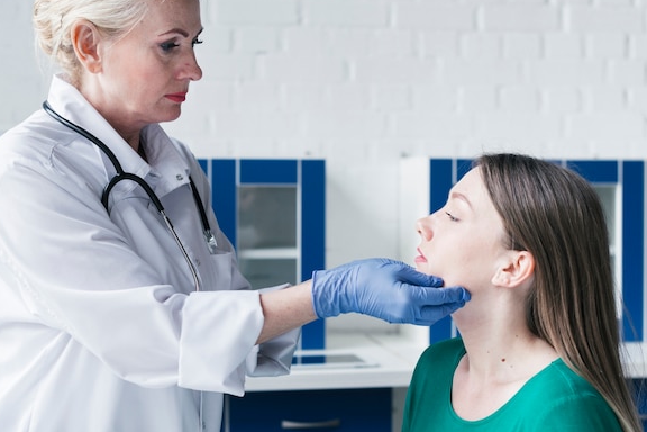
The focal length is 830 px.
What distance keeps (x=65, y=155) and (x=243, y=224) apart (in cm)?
141

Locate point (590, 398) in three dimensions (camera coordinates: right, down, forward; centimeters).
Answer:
(40, 28, 125)

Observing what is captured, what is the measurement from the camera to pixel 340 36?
3.00 meters

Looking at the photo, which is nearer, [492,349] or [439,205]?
[492,349]

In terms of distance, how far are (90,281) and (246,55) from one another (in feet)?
6.09

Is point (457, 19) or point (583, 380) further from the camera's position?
point (457, 19)

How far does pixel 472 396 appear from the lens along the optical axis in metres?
1.44

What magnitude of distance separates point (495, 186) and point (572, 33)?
6.44ft

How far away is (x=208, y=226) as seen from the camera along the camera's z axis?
1.61 m

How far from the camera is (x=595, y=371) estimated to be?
4.37 ft

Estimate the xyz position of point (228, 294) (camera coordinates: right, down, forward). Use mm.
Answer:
(-145, 119, 1259)

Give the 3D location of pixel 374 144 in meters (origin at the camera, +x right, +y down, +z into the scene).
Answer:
(0.19, -0.26, 3.05)

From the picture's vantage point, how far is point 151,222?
4.74 feet

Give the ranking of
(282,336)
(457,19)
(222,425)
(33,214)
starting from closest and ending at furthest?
(33,214) → (282,336) → (222,425) → (457,19)

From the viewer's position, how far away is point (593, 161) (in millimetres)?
2720

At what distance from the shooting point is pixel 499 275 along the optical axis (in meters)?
1.40

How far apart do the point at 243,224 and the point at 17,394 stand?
4.77 feet

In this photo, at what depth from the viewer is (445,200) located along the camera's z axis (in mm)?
2659

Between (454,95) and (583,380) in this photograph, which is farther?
(454,95)

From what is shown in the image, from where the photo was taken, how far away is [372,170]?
10.0ft

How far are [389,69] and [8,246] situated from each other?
203 centimetres

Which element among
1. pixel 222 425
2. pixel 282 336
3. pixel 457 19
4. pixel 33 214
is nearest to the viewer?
pixel 33 214

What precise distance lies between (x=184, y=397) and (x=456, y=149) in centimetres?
193
